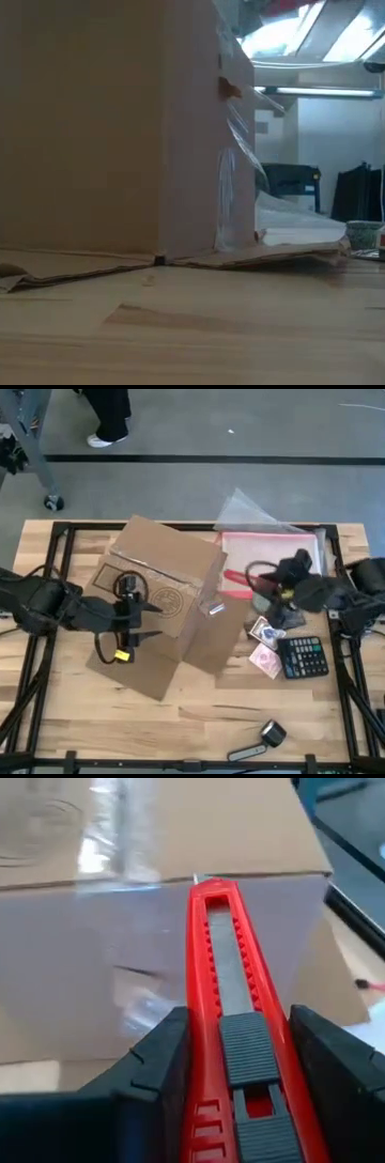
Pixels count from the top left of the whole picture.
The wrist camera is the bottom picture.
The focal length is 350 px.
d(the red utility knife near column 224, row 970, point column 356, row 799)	2.557 metres.
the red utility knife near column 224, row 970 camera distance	0.109 metres.
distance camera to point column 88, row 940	0.238 metres.
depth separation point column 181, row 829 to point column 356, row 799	1.936 metres.
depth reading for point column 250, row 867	0.206 metres.
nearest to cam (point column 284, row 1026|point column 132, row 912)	Point column 284, row 1026.
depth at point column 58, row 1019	0.328 metres.
